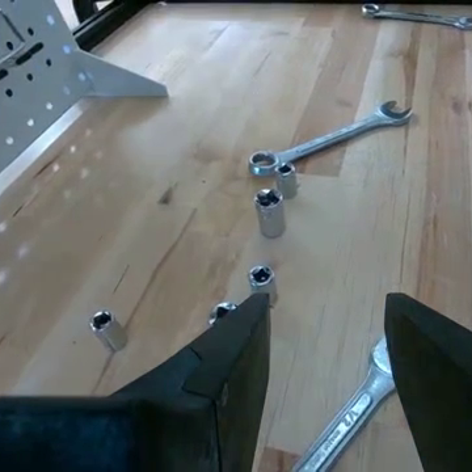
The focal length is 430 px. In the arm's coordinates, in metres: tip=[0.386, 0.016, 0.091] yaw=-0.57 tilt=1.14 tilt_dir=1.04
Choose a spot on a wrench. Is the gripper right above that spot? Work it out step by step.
Wrench: pixel (348, 409)
Spot straight below the gripper: (338, 445)
Offset right in the picture ~ 0.005 m
Offset up in the picture ~ 0.015 m
Picture right, in the arm's axes = (cos(yaw), sin(yaw)) = (cos(-0.57), sin(-0.57)) = (0.842, -0.540)
Picture up, in the arm's axes = (-sin(yaw), cos(yaw)) = (0.540, 0.842)
Move = offset right * picture right + offset up * picture up = 0.005 * (0.842, -0.540) + 0.015 * (0.540, 0.842) = (0.012, 0.010) m
New position = tip + move = (0.386, 0.016) + (0.012, 0.010) = (0.398, 0.026) m
Length of the move = sqrt(0.012**2 + 0.010**2) = 0.016 m
Lined up (within 0.02 m)? 0.016 < 0.02, so yes
